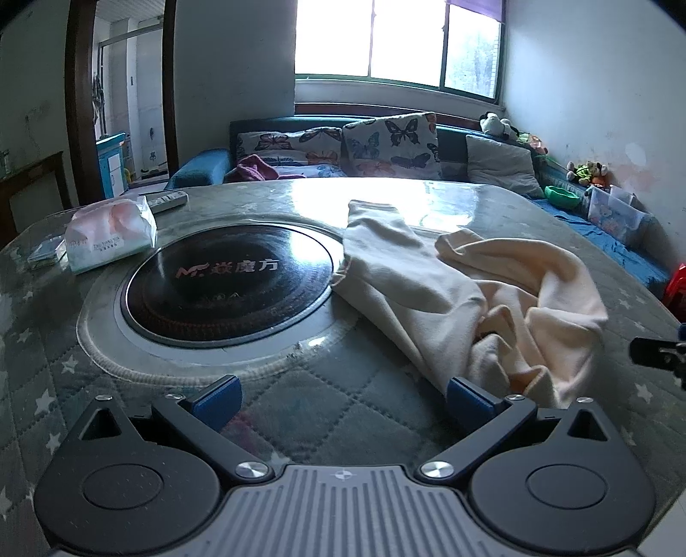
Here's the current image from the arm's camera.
i need the depth for the remote at (165,200)
Give it in centimetres. Round it.
45cm
how far is the cream garment at (480,300) from the spot at pixel (446,202) in real life
Give it in centimetres. Round it.
37cm
Does the round black hob at (227,278) or the quilted grey table cover at (300,407) sit farther from the camera?
the round black hob
Is the spot at pixel (410,507) in excess of 10cm from the lens? Yes or no?
no
How far is the cream garment at (480,300) from where the picture was taken in centimetres? Round it.
21cm
Looking at this photo, is the tissue pack at (109,235) or the spot at pixel (389,172) farther from where the picture was taken?
the spot at pixel (389,172)
What depth would a depth sensor at the camera report for the spot at pixel (608,379) in centimetres? Round it.
20cm
